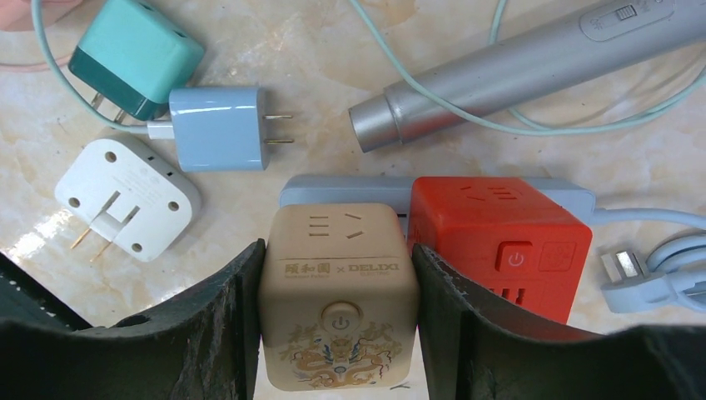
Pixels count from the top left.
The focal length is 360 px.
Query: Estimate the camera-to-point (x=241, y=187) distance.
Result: 214mm
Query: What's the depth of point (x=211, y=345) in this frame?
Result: 83mm
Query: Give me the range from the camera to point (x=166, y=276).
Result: 233mm
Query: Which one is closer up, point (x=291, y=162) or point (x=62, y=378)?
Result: point (x=62, y=378)
